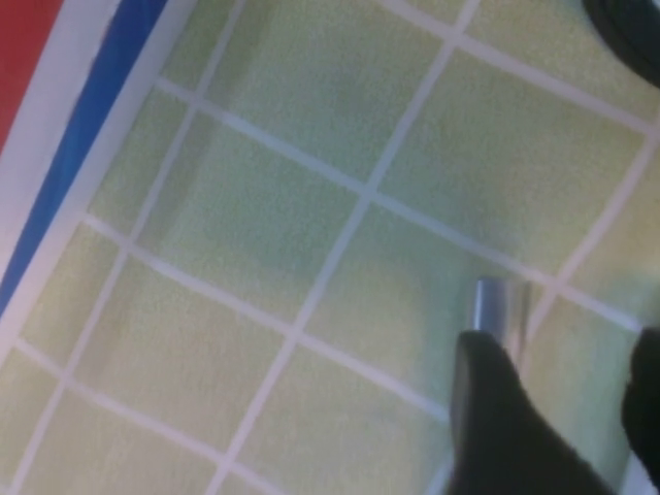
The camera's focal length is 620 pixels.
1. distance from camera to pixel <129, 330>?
0.16 m.
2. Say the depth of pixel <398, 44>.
0.14 m.
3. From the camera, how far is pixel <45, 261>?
0.16 m.
